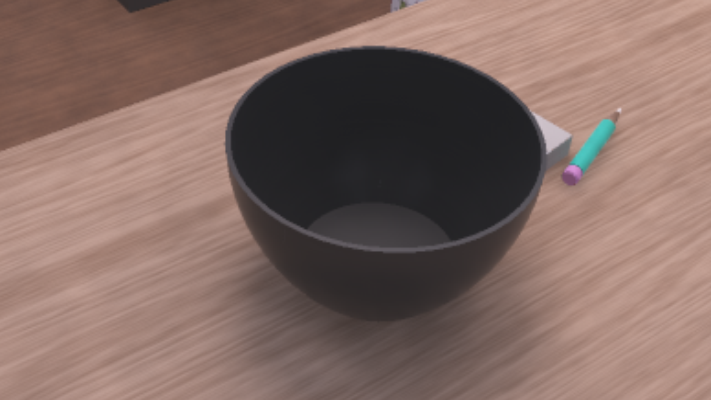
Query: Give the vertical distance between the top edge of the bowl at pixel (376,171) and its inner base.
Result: about 9 cm
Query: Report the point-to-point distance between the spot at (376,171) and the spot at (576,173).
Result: about 13 cm
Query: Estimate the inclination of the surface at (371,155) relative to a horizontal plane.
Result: about 60°
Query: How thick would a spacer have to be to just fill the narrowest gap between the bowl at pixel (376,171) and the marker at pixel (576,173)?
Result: about 7 cm
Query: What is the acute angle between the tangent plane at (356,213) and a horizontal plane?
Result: about 1°
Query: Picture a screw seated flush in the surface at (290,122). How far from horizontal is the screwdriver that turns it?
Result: about 16°
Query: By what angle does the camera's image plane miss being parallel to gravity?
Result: about 42°
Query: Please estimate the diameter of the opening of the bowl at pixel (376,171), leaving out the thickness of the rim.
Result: about 16 cm
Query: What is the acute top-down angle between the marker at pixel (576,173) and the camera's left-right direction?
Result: about 58°
